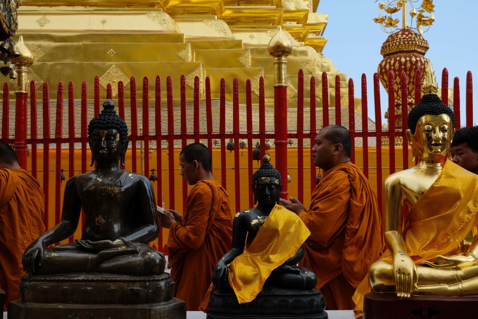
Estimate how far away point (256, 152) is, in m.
7.090
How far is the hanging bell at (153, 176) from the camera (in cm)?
732.0
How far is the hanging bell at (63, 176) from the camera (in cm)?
798.8
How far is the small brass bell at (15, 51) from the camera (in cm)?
574.6
